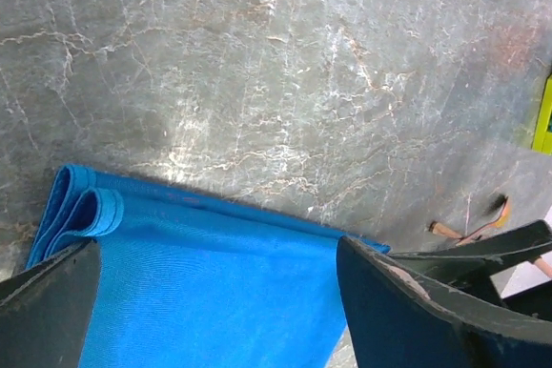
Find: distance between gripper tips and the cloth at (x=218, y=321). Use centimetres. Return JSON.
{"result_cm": 8.6}
